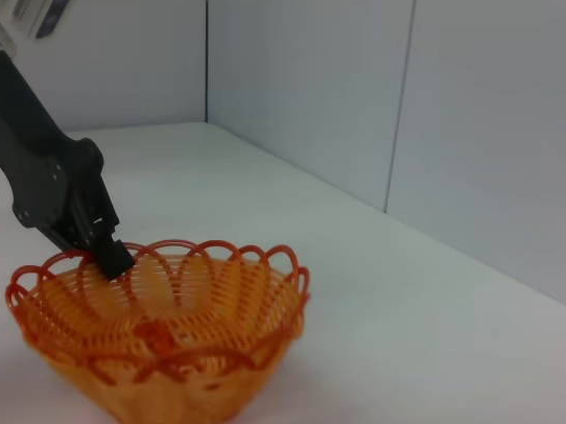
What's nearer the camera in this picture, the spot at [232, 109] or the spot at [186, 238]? spot at [186, 238]
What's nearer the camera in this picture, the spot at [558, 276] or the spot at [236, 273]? spot at [236, 273]
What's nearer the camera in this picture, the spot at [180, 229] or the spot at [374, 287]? spot at [374, 287]
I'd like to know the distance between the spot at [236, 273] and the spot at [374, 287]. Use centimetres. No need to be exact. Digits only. 13
